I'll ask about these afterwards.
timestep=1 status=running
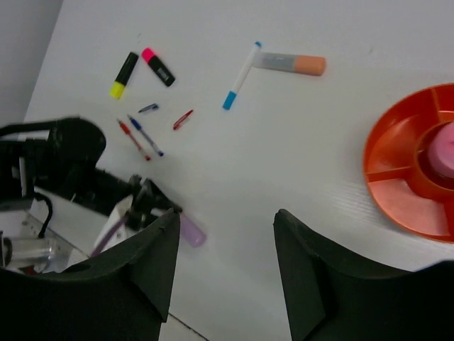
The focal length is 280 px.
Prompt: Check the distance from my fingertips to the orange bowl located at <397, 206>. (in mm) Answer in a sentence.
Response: Distance is 257 millimeters.

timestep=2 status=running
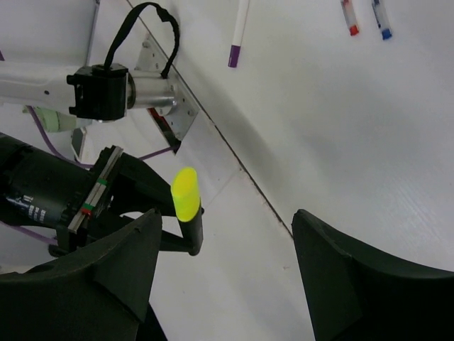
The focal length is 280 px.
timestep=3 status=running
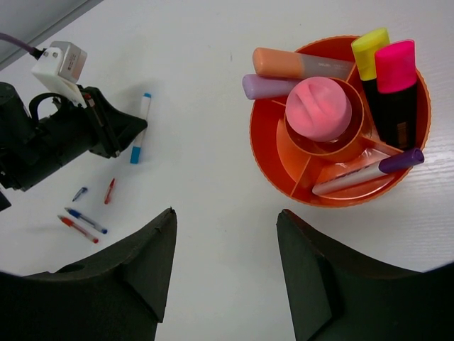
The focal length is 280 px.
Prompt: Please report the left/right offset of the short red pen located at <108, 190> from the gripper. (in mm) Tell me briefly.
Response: Looks like 223 millimeters left.

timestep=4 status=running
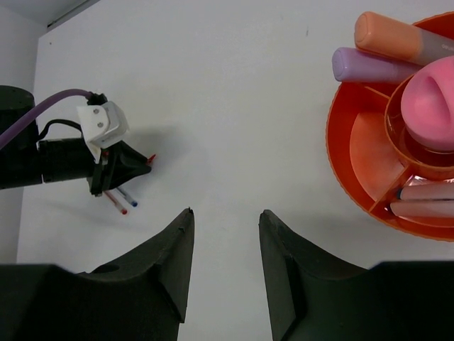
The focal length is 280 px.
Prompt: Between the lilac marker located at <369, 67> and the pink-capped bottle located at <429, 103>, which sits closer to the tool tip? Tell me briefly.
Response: The pink-capped bottle.

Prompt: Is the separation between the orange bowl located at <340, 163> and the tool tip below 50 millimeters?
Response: nope

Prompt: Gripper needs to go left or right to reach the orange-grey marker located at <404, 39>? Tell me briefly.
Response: Easy: right.

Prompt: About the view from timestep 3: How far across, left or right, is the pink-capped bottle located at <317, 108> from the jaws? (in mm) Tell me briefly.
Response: Something like 58 millimeters right.

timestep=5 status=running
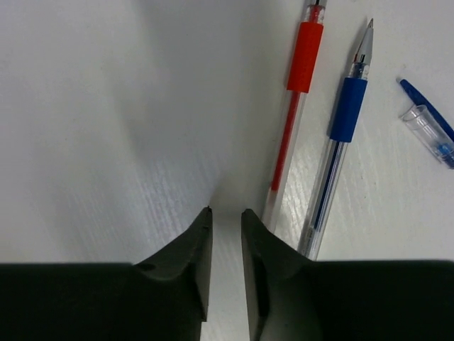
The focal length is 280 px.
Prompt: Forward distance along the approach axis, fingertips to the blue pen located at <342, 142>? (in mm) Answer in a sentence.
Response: The blue pen located at <342, 142> is 20 millimeters ahead.

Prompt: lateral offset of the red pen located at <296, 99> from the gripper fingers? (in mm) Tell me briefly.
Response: Maybe 34 millimeters right.

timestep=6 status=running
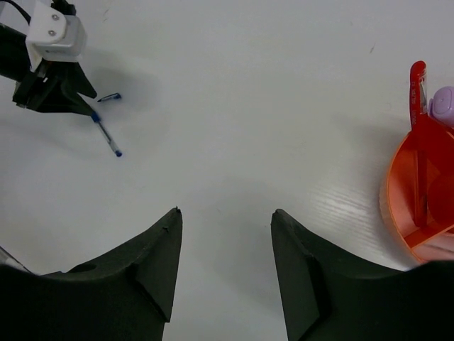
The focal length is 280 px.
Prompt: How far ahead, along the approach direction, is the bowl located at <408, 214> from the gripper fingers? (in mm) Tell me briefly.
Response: About 65 millimeters along the axis.

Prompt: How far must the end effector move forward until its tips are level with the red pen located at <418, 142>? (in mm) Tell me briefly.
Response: Approx. 78 millimeters.

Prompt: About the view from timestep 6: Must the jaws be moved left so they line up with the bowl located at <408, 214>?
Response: nope

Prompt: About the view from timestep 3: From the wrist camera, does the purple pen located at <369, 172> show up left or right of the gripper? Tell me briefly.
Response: Hmm, right.

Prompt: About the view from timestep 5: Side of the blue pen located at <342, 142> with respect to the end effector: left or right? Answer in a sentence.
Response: Pretty sure it's right.

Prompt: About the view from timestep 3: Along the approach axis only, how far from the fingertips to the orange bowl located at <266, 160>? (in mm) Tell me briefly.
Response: 119 millimeters from the fingertips.

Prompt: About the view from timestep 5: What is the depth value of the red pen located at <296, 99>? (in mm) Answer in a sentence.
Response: It's about 134 millimeters away.

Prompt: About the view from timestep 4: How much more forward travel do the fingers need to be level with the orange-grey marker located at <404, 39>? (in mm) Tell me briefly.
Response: Looks like 100 millimeters.

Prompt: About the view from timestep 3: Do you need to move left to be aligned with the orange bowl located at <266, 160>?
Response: nope

